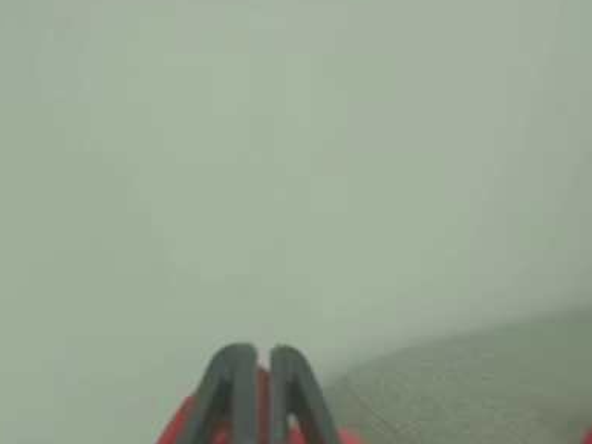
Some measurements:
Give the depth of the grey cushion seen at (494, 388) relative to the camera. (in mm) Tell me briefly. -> 638 mm.
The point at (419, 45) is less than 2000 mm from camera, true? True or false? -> true
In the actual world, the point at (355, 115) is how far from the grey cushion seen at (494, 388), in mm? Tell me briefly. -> 264 mm or so.
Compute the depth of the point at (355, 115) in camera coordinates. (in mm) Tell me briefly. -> Close to 671 mm.
